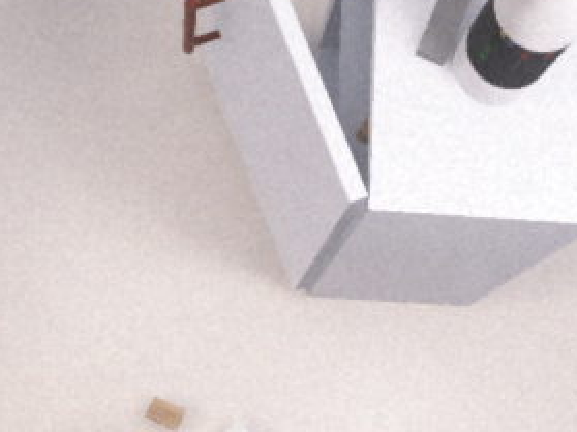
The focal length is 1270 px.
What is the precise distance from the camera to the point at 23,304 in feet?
4.11

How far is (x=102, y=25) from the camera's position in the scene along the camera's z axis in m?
1.32

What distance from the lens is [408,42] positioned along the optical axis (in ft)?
3.04

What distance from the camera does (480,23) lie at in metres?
0.85

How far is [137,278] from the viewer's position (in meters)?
1.27

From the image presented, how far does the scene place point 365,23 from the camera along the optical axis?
1128 millimetres

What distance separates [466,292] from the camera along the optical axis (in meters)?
1.21

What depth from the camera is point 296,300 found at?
4.199 ft

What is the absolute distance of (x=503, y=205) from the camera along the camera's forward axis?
2.969ft
